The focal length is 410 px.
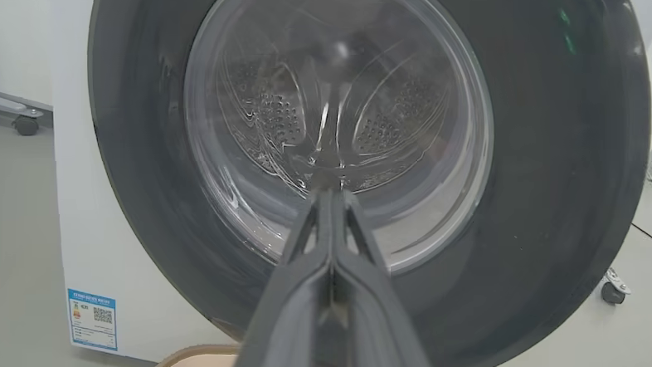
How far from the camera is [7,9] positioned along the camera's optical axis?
2.867 ft

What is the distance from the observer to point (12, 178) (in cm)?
79.4

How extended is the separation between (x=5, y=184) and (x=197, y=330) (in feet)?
1.811

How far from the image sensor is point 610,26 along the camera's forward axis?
0.660ft

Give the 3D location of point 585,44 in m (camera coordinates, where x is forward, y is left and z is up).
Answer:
(0.212, -0.142, 0.076)

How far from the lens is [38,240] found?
682mm

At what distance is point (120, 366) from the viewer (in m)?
0.541

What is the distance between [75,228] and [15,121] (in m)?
0.707

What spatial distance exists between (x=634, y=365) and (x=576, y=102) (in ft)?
2.660

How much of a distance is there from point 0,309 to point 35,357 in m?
0.100

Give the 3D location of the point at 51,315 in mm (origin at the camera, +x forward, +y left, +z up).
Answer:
(570, 378, -182)

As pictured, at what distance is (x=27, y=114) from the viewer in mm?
965

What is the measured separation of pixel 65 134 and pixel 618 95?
17.23 inches

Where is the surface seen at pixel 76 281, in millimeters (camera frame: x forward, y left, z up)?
(486, 291, -114)

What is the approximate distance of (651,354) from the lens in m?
0.806

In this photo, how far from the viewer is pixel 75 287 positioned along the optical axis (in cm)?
49.2

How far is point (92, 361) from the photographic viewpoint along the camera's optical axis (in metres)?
0.535
